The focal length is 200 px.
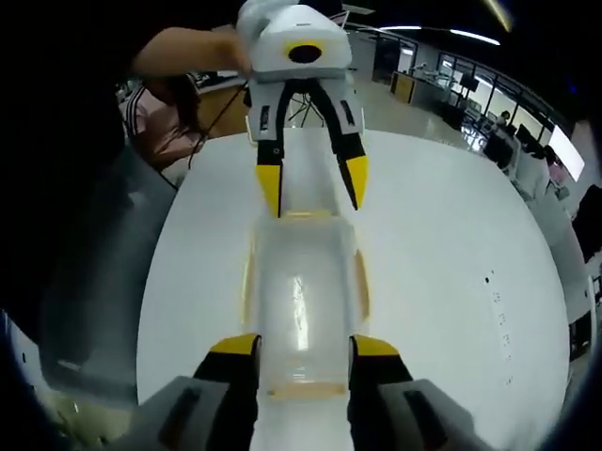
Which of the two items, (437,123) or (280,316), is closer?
(280,316)

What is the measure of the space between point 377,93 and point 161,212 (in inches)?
185.36

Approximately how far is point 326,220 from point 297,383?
0.235 meters

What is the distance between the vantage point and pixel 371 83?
377.4 cm

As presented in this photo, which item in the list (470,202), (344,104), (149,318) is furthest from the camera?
(470,202)

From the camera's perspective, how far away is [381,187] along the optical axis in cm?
36.1

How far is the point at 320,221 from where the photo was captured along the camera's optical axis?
0.307 metres

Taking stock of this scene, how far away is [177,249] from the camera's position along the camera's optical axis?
27.8 centimetres

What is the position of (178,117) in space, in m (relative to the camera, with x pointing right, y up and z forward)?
(-0.566, 0.561, 0.640)

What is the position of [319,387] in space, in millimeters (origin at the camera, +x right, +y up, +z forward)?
(19, -165, 178)

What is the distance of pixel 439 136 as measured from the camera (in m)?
2.166

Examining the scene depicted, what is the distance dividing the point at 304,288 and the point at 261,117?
20.0 cm

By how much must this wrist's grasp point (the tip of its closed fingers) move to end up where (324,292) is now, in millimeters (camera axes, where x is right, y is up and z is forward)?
(17, -10, 117)

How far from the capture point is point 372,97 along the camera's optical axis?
295.9 centimetres

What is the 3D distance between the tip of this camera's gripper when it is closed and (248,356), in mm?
60

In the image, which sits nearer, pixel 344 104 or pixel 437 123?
pixel 344 104

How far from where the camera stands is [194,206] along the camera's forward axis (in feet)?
1.086

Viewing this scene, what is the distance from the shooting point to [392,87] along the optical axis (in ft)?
10.609

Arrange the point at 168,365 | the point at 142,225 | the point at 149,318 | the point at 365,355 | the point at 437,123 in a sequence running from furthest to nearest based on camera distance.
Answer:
1. the point at 437,123
2. the point at 142,225
3. the point at 149,318
4. the point at 168,365
5. the point at 365,355

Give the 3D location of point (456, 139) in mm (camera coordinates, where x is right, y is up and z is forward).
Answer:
(2571, 1698, 2231)

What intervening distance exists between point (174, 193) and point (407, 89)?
15.271 feet

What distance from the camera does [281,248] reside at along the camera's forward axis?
28.1 centimetres

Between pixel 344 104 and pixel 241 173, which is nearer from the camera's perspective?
pixel 344 104

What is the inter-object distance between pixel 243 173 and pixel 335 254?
0.255 metres

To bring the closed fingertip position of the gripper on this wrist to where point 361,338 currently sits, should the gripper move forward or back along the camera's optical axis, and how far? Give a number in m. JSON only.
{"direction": "back", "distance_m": 0.027}

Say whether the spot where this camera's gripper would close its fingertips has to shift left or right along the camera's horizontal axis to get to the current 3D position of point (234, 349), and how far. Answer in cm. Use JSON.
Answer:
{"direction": "left", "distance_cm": 4.5}

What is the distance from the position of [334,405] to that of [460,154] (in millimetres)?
822
